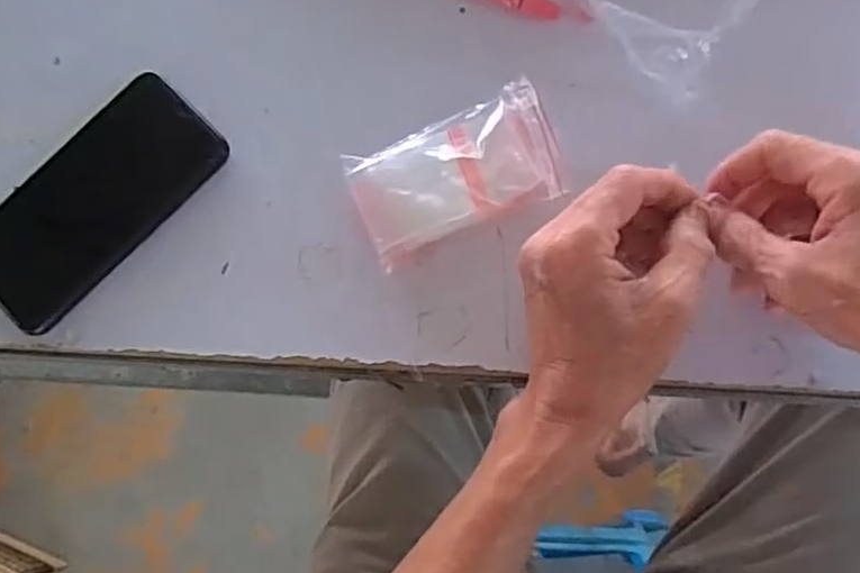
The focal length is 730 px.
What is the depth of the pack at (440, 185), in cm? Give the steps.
Opposite edges: (359, 216), (551, 131)
Real span ≈ 11.5 cm
Apparent span = sqrt((551 - 359)^2 + (216 - 131)^2) = 210 px
Distance = focal length * real span / apparent span = 730 * 11.5 / 210 = 40.0 cm
